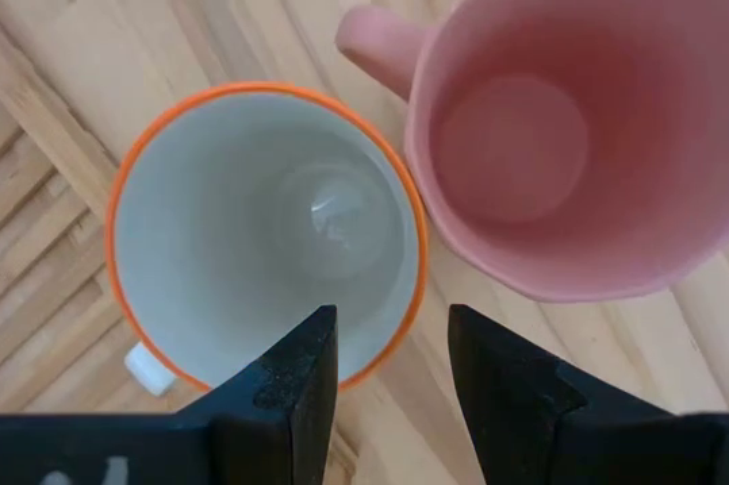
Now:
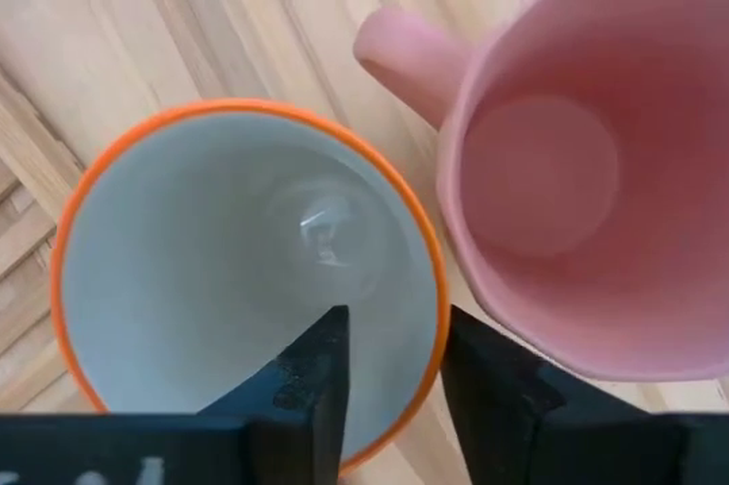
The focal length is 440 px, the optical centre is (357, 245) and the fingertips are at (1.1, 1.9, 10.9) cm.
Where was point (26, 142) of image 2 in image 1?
[61, 134]
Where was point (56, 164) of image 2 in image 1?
[87, 152]
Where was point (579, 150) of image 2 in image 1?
[551, 122]
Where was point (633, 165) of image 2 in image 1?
[599, 132]
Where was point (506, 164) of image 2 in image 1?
[485, 137]
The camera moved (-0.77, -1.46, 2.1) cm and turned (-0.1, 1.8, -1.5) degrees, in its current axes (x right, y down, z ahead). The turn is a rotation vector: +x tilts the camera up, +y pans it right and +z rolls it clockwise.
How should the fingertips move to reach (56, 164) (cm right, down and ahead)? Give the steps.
In image 1: (87, 152)
Lens distortion: small
With the camera's turn undone = (87, 152) rotated by (0.1, -1.8, 1.5) degrees = (70, 142)
Parallax in y = 142 − 164 = -22 px
Pixels from centre = 142 − 245 = -103 px
Depth = (focal length × move down − pixels from centre × move ahead) ÷ parallax = (440 × (-1.46) − (-103) × 2.1) ÷ (-22) = (-642.4 − (-216.3)) ÷ (-22) = -426.1 ÷ (-22) = 19.4 cm
Right of the camera ≈ -13.5 cm
Down from the camera ≈ -3.6 cm
From the fingertips = (right, down, depth) − fingertips = (-13.5, -3.6, 19.4) − (1.1, 1.9, 10.9) = (-14.6, -5.5, 8.5) cm
Between the fingers? no
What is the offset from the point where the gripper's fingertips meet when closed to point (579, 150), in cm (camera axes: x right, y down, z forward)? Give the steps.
In image 1: (551, 122)
Lens distortion: small
With the camera's turn undone = (551, 122) rotated by (0.1, -1.8, 1.5) degrees = (538, 128)
Parallax in x = 538 − 579 = -41 px
Pixels from centre = 538 − 357 = 181 px
Depth = (focal length × move right − pixels from centre × move ahead) ÷ parallax = (440 × (-0.77) − 181 × 2.1) ÷ (-41) = (-338.8 − 380.1) ÷ (-41) = -718.9 ÷ (-41) = 17.5 cm
Right of the camera = (x − centre x) × depth ÷ focal length = (579 − 357) × 17.5 ÷ 440 = 8.8 cm
Down from the camera = (y − centre y) × depth ÷ focal length = (150 − 245) × 17.5 ÷ 440 = -3.8 cm
From the fingertips = (right, down, depth) − fingertips = (8.8, -3.8, 17.5) − (1.1, 1.9, 10.9) = (7.7, -5.7, 6.6) cm
Between the fingers? no
